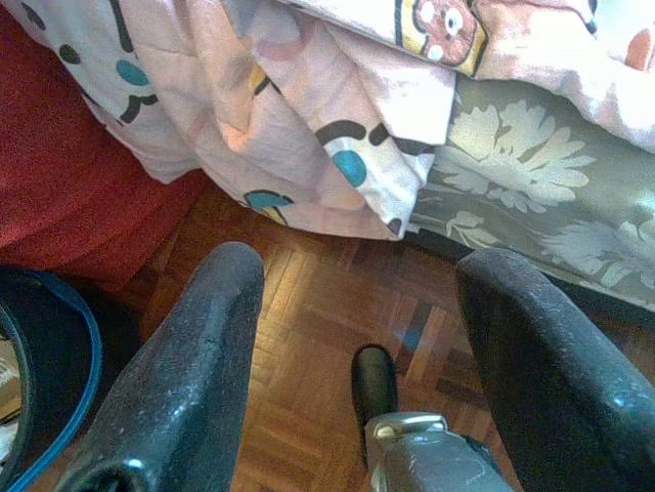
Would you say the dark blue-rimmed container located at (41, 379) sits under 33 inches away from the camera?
yes
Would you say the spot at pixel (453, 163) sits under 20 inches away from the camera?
yes
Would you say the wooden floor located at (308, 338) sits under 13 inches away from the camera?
no
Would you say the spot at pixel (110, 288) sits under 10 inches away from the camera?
no
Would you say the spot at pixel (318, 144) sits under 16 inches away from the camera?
yes
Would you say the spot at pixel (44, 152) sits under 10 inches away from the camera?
no
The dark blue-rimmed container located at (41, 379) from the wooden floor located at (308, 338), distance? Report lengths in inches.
14.1
